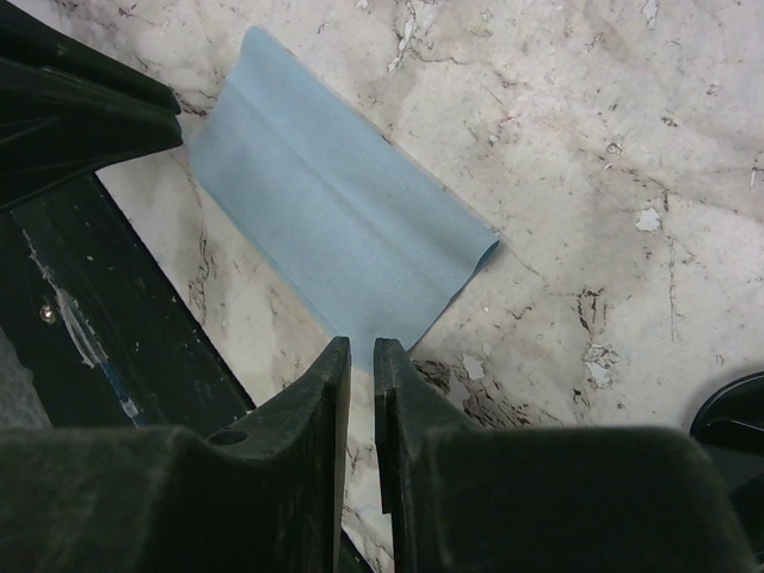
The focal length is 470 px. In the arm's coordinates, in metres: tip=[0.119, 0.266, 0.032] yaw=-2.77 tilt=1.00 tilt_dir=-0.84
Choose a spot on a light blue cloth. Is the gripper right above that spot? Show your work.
Light blue cloth: pixel (375, 245)
Going straight down, the gripper lands at: (392, 341)
Offset right in the image ≈ -0.006 m
Offset up in the image ≈ 0.034 m
Image right, in the arm's axes = (cos(yaw), sin(yaw)) = (cos(-2.77), sin(-2.77)) = (-0.932, -0.363)
Image up, in the arm's axes = (-sin(yaw), cos(yaw)) = (0.363, -0.932)
Move = offset right × image right + offset up × image up = -0.006 × (-0.932, -0.363) + 0.034 × (0.363, -0.932) = (0.018, -0.030) m
Target = tip + move = (0.119, 0.266) + (0.018, -0.030) = (0.137, 0.236) m
Distance to move = √(0.018² + (-0.030)²) = 0.035 m
Lined up (within 0.02 m)? 0.035 ≥ 0.02, so no
